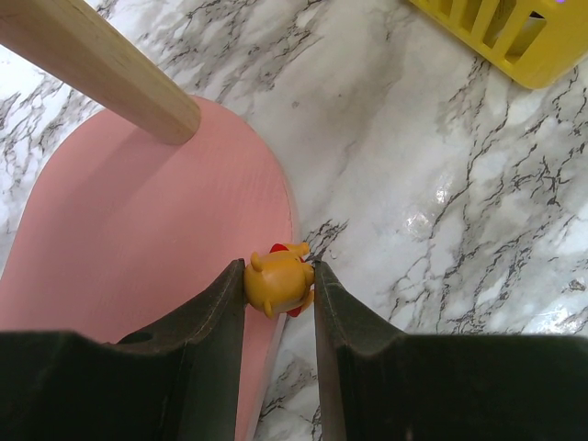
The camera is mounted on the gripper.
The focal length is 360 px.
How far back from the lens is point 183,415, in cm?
I'd say 6.1 cm.

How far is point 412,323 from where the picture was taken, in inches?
It's 7.5 in away.

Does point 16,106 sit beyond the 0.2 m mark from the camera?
Yes.

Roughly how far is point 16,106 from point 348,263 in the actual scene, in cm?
Looks like 28.8 cm.

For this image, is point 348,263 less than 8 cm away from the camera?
No.

